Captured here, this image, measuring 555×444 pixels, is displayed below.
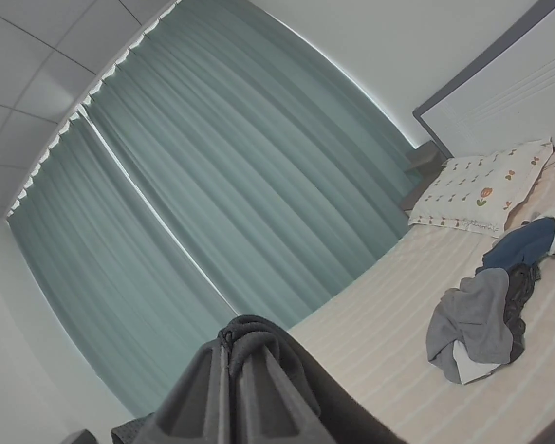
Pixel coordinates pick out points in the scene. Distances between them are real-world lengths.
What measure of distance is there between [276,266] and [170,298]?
862 mm

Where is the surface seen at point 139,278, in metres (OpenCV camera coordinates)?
(-1.081, 0.464, 1.786)

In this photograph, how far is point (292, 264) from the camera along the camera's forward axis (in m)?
1.73

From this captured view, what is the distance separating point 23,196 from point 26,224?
30.7 cm

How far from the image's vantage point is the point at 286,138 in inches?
66.52

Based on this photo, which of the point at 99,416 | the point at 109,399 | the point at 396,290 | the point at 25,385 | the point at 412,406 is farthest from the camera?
the point at 109,399

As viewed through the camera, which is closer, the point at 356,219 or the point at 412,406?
the point at 412,406

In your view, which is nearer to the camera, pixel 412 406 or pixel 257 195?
pixel 412 406

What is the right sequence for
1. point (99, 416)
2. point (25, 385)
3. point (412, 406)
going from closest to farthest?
point (412, 406), point (25, 385), point (99, 416)

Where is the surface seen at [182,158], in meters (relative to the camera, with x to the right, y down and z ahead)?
(-0.684, -0.464, 1.720)

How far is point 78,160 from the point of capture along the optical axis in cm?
175.9

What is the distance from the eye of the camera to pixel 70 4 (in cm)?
97.4

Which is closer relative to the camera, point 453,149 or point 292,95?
point 453,149

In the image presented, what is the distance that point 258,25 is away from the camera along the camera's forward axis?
1636 mm

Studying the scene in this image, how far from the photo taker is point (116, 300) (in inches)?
71.19

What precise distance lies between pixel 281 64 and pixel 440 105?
3.682 ft

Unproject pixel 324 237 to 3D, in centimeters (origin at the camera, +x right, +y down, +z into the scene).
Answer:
(32.0, 10.7, 171.6)

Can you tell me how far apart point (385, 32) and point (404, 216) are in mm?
1141

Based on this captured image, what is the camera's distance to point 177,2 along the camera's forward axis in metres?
1.64

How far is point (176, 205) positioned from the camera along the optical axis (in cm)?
174.0

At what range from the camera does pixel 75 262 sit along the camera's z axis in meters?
1.81

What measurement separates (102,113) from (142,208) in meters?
0.97

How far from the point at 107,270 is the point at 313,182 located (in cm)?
180.0
